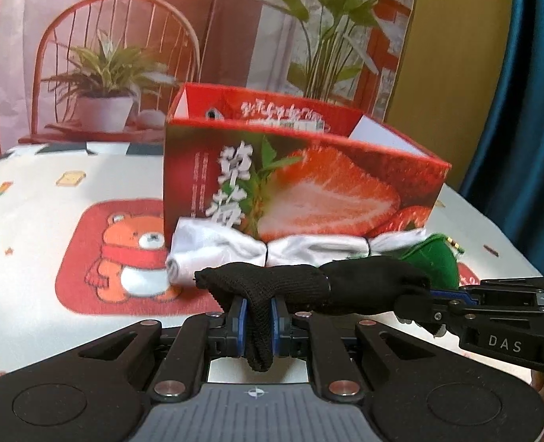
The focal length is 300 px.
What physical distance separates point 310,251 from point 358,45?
604mm

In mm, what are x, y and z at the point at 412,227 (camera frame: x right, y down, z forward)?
(172, 7, 334)

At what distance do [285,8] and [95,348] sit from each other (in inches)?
27.97

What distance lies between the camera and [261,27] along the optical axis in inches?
22.17

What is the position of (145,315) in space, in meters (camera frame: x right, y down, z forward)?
(-0.098, 0.073, 0.207)

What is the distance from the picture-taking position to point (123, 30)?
483mm

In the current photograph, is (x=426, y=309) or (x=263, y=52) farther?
(x=263, y=52)

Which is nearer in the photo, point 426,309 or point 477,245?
point 426,309

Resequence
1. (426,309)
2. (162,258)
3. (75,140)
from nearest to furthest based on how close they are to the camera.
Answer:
(426,309) → (162,258) → (75,140)

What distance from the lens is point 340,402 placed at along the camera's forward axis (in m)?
0.054

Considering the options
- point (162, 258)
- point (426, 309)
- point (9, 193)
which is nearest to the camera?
point (426, 309)

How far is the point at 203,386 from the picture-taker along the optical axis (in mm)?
59

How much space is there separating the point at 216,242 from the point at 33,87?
655 mm

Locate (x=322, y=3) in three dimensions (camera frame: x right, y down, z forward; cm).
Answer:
(12.4, -51.0, 55.3)

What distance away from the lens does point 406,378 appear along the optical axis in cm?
5.8

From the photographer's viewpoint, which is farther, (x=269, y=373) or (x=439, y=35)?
(x=439, y=35)

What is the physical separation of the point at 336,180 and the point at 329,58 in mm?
514

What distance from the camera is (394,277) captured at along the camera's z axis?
197 mm

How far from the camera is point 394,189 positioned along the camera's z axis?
0.295m

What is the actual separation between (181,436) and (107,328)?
7.30 inches

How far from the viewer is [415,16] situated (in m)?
0.592

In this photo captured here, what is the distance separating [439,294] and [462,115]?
72.2 centimetres

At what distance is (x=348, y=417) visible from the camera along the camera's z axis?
0.159 feet
